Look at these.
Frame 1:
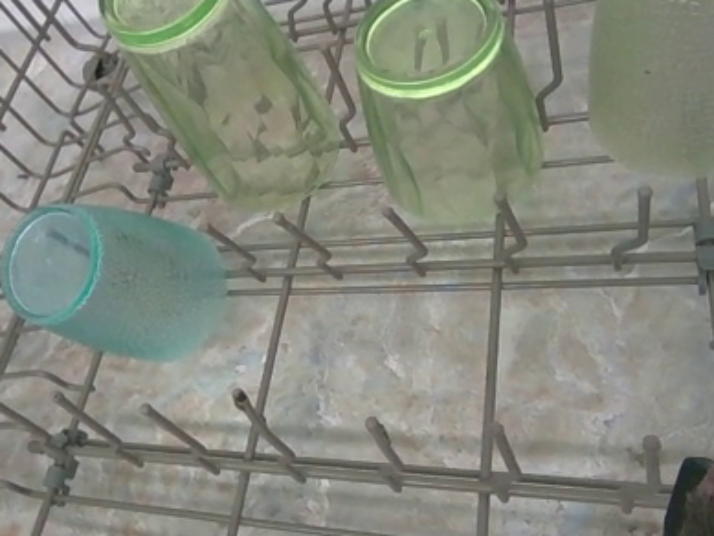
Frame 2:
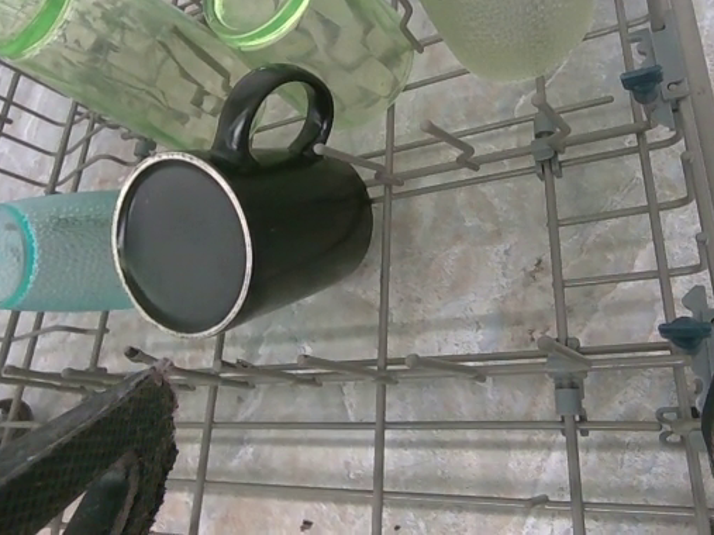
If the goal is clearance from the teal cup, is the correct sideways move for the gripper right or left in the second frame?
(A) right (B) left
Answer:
(A) right
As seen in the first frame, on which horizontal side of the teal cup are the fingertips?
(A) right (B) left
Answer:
(A) right
